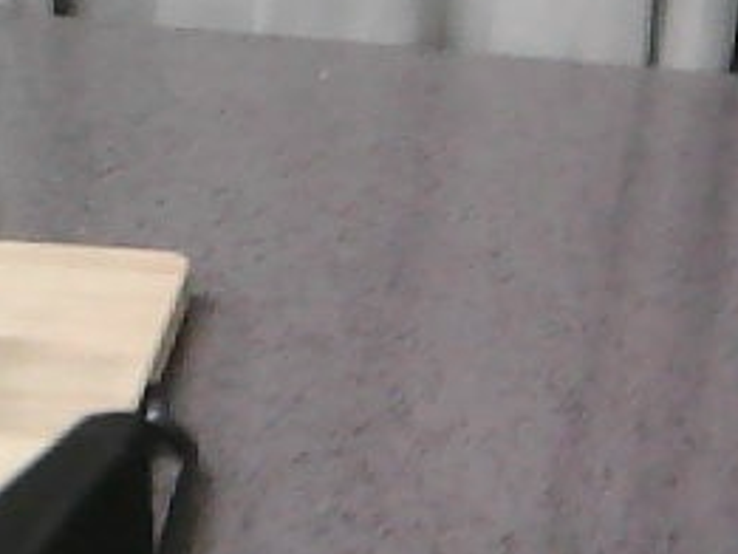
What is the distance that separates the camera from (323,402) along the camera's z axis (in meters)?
0.463

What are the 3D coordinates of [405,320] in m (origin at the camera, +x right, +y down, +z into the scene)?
(0.014, 0.016, 0.514)

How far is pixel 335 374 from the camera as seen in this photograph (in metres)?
0.480

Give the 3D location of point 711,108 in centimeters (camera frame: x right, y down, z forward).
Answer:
(18.9, -9.2, 74.8)

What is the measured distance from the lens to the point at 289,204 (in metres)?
0.601

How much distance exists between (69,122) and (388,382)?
265 mm

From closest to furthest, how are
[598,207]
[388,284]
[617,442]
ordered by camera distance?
[617,442]
[388,284]
[598,207]

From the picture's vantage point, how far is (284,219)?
58.6 centimetres

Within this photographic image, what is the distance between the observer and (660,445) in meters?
0.449

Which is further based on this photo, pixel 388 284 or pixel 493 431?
pixel 388 284

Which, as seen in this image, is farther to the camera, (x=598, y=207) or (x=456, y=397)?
(x=598, y=207)

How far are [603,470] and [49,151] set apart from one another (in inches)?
12.45

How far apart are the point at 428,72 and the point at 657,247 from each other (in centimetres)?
23.1

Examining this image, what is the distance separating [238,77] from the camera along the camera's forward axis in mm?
739

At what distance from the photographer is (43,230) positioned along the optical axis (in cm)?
56.7

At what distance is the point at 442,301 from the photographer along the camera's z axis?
529mm

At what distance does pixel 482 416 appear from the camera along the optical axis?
458 mm

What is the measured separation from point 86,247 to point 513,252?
0.550 ft

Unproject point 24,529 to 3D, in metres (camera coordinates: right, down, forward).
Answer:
(-0.022, 0.016, 0.096)

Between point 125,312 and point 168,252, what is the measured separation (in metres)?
0.044

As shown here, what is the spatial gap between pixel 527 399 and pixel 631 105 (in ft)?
1.030

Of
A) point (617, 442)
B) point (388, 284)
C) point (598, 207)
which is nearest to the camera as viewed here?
point (617, 442)
